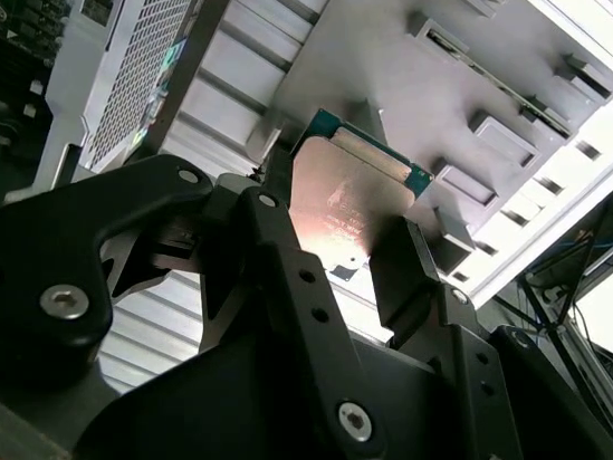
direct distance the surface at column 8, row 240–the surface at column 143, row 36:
17.7 cm.
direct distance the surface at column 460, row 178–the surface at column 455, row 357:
30.1 cm.
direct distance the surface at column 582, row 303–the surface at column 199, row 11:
144.8 cm.
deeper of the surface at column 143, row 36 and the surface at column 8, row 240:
The surface at column 143, row 36.
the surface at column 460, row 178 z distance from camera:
36.6 cm.
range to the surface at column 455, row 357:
9.0 cm.
